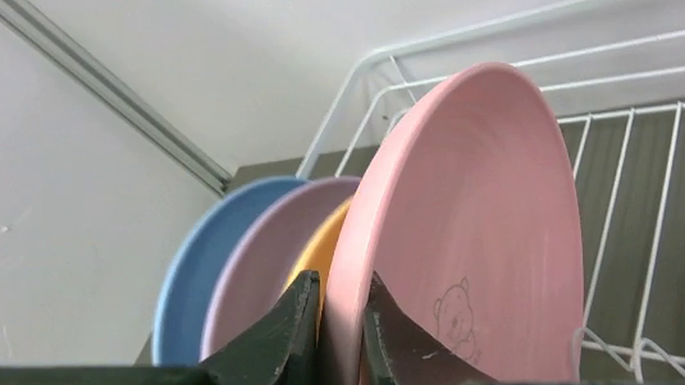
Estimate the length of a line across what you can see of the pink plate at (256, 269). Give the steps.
Physical size ≈ 11.2 cm
Edges: (201, 350), (323, 179)
Apparent size = sqrt((323 - 201)^2 + (350 - 179)^2) = 210 px
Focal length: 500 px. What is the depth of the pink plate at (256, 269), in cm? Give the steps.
Depth = focal length * physical size / apparent size = 500 * 11.2 / 210 = 26.7 cm
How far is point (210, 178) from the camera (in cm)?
76.5
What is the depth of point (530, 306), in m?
0.240
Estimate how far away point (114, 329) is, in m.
0.672
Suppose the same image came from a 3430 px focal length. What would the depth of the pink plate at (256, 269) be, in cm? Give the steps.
Depth = focal length * physical size / apparent size = 3430 * 11.2 / 210 = 182.9 cm
